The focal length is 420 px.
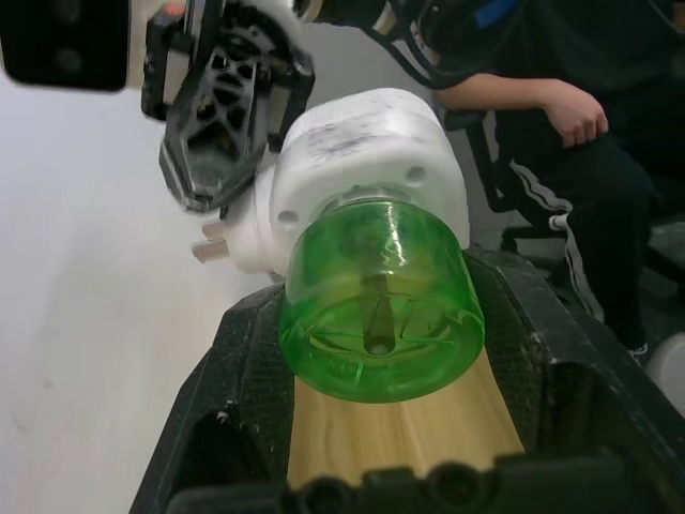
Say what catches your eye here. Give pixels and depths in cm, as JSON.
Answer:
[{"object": "seated person", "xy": [577, 140], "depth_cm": 85.0}, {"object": "heater", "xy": [364, 149], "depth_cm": 10.0}, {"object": "bottle", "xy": [378, 304], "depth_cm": 7.9}]

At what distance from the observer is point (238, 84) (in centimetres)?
13.6

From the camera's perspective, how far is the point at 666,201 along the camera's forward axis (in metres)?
0.90

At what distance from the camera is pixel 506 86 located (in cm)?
84.6

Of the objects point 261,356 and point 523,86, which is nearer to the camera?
point 261,356

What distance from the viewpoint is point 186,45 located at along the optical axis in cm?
13.6

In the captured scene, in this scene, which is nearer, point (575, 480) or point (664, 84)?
point (575, 480)

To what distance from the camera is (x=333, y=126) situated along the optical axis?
0.11 metres

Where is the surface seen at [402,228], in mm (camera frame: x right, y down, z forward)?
(12, -6, 87)

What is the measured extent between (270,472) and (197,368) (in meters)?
0.02

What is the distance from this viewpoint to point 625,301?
0.89 metres

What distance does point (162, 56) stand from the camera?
13.6 centimetres

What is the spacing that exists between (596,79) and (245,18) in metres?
0.98

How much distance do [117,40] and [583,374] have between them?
160mm

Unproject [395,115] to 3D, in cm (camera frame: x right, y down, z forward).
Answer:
(1.4, -3.6, 10.7)

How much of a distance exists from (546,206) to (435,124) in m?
0.90

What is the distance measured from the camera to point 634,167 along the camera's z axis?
0.82 meters

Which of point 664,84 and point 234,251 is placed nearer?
point 234,251
